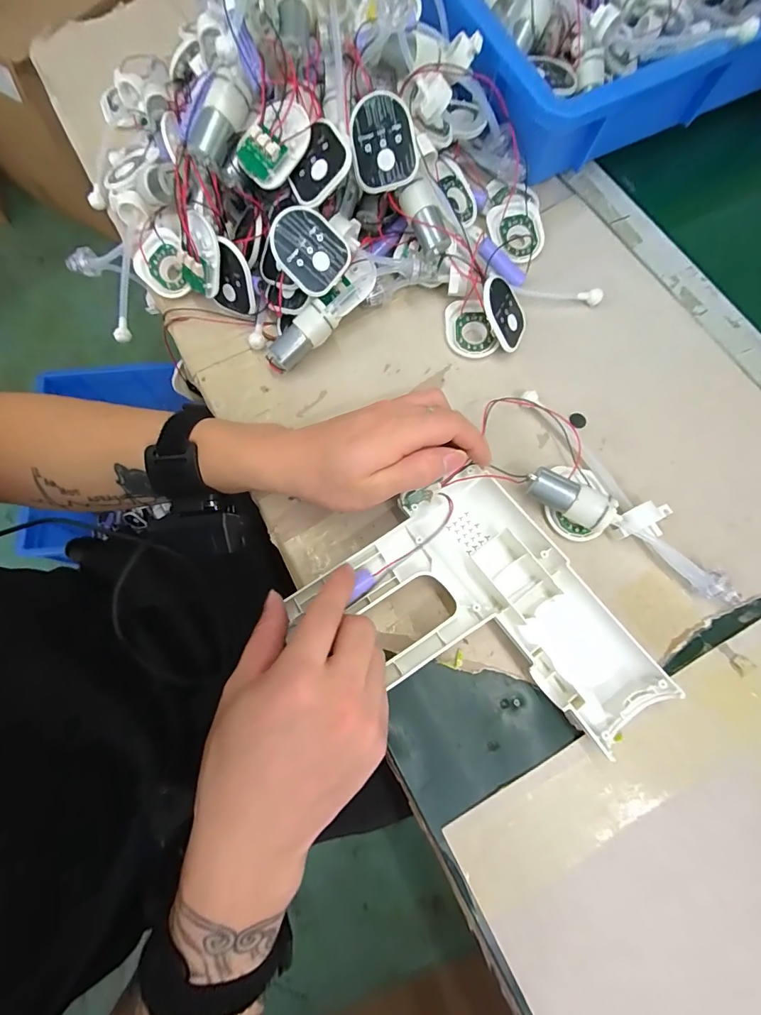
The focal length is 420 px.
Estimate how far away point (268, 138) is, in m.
0.299
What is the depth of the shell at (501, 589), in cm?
28.5
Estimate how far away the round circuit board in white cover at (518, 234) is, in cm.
38.3
